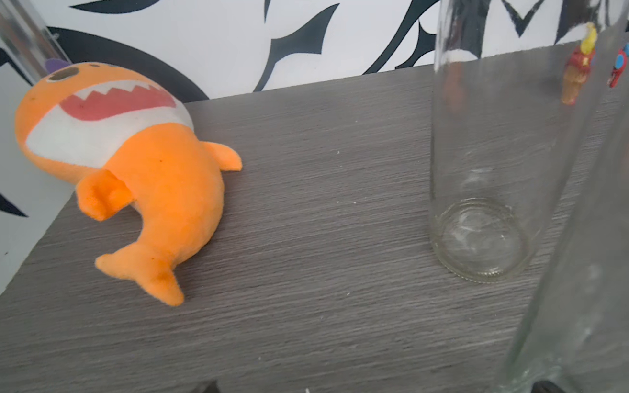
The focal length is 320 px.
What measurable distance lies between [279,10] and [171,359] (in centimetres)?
36.8

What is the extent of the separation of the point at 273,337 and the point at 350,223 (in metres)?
0.100

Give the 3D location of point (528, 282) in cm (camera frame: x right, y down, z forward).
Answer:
(14.1, 5.3, 18.8)

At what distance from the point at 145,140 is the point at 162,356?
0.148m

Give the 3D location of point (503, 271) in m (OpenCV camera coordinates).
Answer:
(0.122, 0.045, 0.187)

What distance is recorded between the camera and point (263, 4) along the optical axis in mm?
413

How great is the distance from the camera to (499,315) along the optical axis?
178 mm

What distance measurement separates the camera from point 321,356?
18.9cm

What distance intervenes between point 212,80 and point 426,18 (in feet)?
0.954

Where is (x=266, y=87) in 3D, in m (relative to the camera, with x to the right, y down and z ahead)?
(-0.061, -0.139, 0.471)

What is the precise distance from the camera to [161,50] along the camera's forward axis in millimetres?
450

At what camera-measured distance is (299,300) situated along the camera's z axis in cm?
22.0

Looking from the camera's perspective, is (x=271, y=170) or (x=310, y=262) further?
(x=271, y=170)

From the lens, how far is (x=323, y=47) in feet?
1.432

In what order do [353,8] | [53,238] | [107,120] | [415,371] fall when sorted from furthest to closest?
[353,8], [53,238], [107,120], [415,371]

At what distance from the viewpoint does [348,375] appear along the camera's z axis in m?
0.178

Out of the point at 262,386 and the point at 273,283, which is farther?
the point at 273,283

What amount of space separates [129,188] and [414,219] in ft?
0.706

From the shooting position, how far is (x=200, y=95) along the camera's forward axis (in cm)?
48.1

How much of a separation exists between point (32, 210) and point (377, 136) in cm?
38.5

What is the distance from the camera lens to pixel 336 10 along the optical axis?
41.1 cm

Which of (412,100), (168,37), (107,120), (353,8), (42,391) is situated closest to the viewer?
(42,391)

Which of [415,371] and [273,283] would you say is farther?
[273,283]
